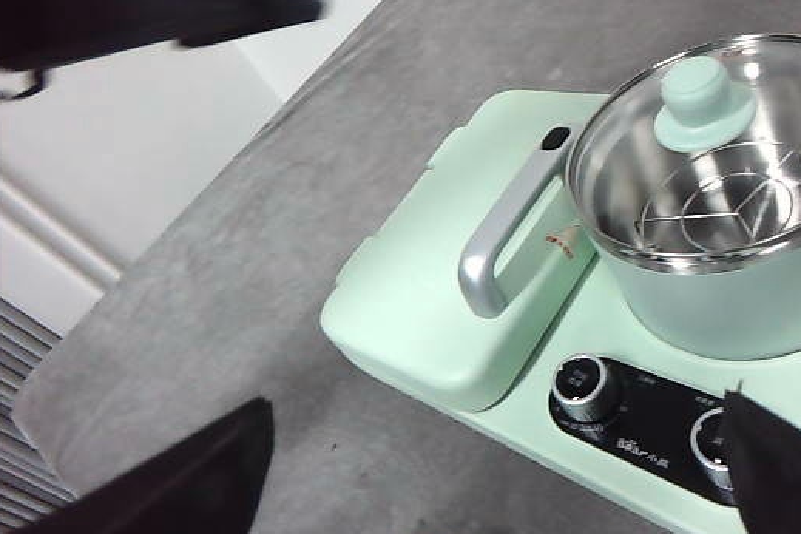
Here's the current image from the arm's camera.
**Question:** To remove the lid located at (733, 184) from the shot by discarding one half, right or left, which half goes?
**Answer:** right

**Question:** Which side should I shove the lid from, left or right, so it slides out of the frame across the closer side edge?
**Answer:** left

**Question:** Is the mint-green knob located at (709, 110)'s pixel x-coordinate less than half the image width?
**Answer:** no

